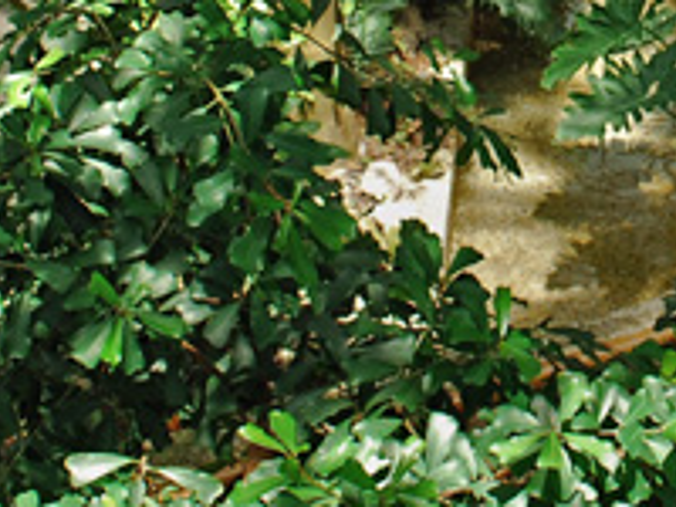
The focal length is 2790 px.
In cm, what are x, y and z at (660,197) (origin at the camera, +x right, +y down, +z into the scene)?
(95, -16, 819)

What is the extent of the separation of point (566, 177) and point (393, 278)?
444 centimetres

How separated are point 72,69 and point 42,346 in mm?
402

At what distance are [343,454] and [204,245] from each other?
0.55 metres

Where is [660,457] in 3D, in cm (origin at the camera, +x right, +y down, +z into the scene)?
(39, 25, 341)

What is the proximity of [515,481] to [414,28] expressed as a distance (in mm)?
5542

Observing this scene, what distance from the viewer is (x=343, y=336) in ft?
12.8

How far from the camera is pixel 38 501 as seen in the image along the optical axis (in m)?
3.78

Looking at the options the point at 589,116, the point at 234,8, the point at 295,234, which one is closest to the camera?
the point at 295,234

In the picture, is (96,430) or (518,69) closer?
(96,430)

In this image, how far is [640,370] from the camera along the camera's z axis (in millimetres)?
4048

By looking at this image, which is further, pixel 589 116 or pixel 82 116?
pixel 589 116

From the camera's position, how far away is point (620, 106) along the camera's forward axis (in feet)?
20.2

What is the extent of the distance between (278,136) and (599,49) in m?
2.19

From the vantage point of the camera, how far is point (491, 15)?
9.27 meters

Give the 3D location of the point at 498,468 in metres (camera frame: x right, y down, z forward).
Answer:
(0.21, 0.28, 3.60)

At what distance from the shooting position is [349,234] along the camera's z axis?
3.86m

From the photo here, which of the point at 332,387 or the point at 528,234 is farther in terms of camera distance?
the point at 528,234

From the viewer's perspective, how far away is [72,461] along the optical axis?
3.54 metres

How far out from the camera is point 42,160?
369 centimetres

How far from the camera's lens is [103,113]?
369 cm

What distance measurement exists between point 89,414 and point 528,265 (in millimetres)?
3760

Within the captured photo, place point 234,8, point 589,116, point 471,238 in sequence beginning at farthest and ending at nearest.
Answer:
point 471,238 > point 589,116 > point 234,8
